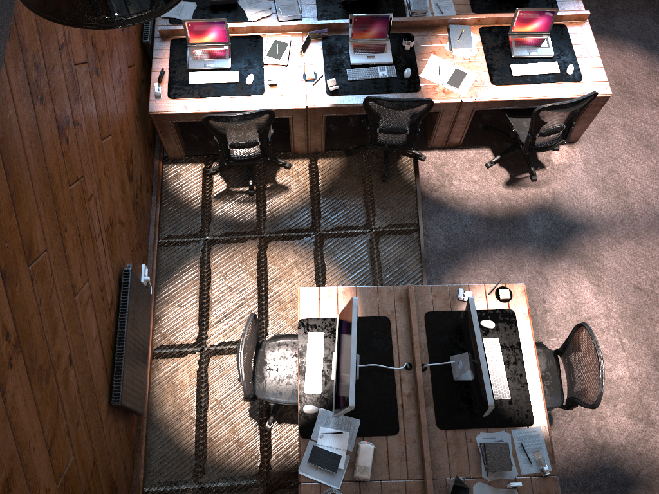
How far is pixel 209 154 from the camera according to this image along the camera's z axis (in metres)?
5.64

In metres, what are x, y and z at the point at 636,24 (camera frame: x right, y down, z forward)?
(3.46, -2.51, 6.44)

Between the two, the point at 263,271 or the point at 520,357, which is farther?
the point at 263,271

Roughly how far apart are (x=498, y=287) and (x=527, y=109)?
1.99 m

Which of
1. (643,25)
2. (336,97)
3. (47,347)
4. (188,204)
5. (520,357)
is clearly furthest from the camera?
(643,25)

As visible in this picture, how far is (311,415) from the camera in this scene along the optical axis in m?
3.94

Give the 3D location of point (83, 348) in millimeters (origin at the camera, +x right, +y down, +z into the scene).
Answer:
(-1516, 624, 3515)

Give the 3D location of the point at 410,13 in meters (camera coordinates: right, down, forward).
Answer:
(0.77, -2.22, 5.41)

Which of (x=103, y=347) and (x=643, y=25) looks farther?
(x=643, y=25)

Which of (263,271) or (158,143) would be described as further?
(158,143)

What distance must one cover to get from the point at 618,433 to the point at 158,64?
5.04 m

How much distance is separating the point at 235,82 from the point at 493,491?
385cm

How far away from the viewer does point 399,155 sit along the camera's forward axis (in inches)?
223

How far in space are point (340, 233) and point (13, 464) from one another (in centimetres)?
331

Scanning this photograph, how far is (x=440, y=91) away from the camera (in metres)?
5.09

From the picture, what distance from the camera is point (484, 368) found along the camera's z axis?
139 inches

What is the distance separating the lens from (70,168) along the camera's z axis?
346cm

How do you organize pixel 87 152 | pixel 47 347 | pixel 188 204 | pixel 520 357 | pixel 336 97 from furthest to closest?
pixel 188 204 → pixel 336 97 → pixel 520 357 → pixel 87 152 → pixel 47 347

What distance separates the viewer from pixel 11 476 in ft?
8.57

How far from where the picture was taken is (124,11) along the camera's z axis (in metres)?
1.25

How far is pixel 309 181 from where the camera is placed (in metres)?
5.55

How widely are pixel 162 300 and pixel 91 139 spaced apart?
1700 mm

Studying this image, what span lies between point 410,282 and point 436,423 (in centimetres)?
151
